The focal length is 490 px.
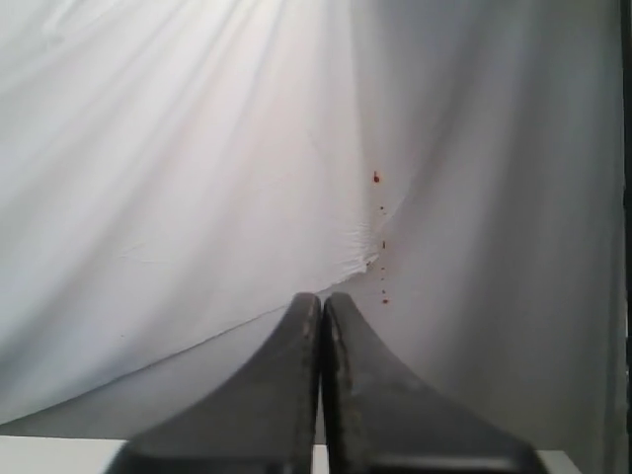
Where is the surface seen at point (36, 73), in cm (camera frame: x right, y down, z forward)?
(-54.5, -27.9, 95.9)

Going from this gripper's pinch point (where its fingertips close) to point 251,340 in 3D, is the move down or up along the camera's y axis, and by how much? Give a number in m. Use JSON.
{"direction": "down", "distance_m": 0.222}

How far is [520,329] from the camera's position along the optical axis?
98.5cm

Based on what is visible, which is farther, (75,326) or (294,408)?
(75,326)

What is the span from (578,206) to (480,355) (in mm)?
351

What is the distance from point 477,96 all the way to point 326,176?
0.33 meters

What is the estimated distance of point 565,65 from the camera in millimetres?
922

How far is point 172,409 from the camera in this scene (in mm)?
1021

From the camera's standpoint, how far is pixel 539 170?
94.8 cm

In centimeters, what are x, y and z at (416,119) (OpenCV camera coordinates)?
(19.7, -18.9, 95.4)

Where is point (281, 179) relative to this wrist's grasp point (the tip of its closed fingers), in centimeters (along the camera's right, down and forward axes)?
(-6.8, -10.8, 85.0)

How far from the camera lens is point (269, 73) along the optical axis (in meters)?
0.95

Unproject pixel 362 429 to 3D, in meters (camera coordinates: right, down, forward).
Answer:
(0.006, 0.027, 0.062)

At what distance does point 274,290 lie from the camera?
995 mm

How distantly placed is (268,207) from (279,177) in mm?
66

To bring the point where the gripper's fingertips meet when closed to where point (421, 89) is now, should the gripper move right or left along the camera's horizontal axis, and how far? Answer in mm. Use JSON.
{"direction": "right", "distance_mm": 204}

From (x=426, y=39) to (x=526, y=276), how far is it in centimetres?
50.6

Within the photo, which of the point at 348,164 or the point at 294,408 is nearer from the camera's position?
the point at 294,408

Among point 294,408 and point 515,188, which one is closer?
point 294,408

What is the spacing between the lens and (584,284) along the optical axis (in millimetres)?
965

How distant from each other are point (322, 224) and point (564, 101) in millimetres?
515

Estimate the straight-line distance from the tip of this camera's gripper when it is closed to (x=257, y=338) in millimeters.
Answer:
920

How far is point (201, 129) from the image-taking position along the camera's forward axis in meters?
0.96

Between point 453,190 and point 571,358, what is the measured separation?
1.353ft

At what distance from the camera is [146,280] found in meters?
1.00
